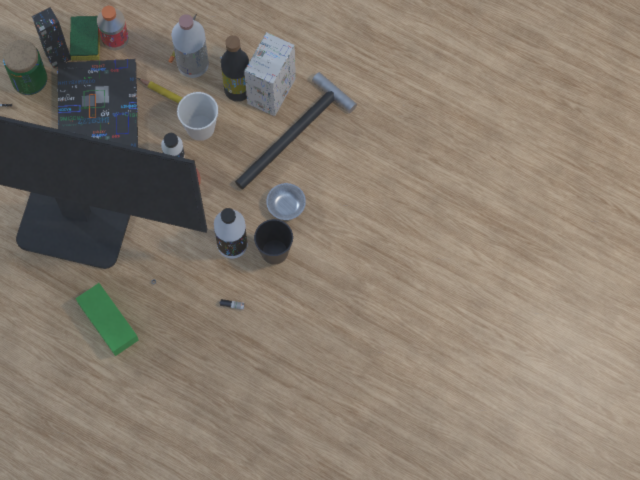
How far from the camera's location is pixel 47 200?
350.5 cm

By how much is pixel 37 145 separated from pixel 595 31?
1298 mm

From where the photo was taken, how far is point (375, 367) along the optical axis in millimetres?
3394

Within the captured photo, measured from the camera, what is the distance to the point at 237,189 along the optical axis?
3.524m

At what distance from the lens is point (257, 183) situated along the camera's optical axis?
3.529 meters

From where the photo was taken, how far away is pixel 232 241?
3.372 meters

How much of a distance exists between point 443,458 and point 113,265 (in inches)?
31.32

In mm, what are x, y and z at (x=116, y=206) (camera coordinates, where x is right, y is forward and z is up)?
(-408, 3315, 67)

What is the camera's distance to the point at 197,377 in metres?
3.386

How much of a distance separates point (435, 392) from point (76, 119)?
0.969 m

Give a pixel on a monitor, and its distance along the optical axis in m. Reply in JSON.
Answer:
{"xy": [92, 191], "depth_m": 3.265}

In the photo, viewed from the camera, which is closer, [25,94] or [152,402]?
[152,402]

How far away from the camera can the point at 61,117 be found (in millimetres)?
3561

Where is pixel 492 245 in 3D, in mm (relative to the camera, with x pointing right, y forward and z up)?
(364, 3482, -12)

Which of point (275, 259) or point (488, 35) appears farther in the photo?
point (488, 35)

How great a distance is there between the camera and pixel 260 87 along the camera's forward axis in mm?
3471

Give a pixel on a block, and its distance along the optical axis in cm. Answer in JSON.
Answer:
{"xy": [107, 319], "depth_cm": 338.9}

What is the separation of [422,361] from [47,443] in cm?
78.1
